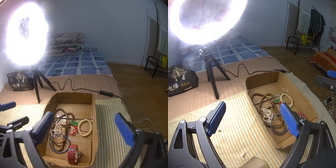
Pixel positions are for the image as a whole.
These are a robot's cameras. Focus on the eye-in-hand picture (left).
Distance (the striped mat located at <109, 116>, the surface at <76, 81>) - 0.295 metres.
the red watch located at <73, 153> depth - 0.136 metres.
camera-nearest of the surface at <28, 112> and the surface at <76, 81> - The surface at <28, 112>.
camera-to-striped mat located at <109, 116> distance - 0.286 metres.
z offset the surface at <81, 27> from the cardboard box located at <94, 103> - 0.924 metres.
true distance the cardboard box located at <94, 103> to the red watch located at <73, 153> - 0.183 metres.
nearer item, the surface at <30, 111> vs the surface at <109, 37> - The surface at <30, 111>.
